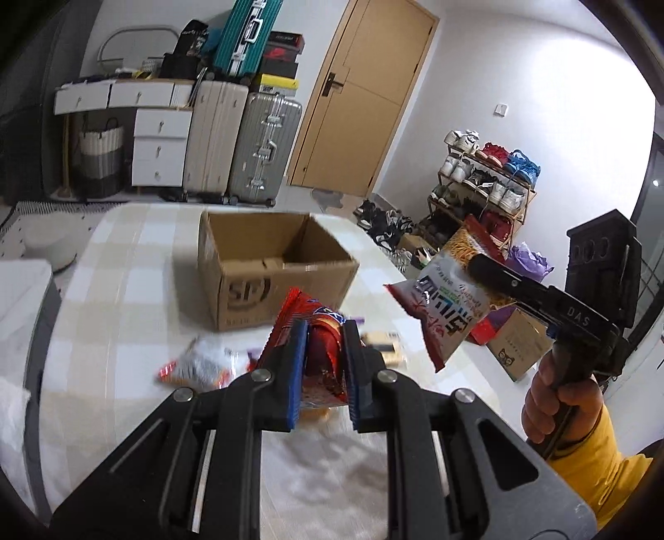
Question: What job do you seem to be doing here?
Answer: You seem to be picking up snack packets, probably to put them in the open cardboard box.

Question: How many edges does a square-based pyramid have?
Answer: Eight edges

Question: Need depth of the red packet at (313, 319) from the camera.
Answer: 12.5cm.

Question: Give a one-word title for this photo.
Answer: Packing

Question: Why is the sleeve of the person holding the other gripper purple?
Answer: The sleeve is actually yellow, not purple.

Question: What's the depth to the table at (124, 266)?
Answer: 34.9cm.

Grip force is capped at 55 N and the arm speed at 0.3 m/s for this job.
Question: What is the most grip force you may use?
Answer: You may use at most 55 N of grip force.

Question: Depth check: is point (230, 253) in front of point (432, 59) from the camera's point of view?
Answer: Yes.

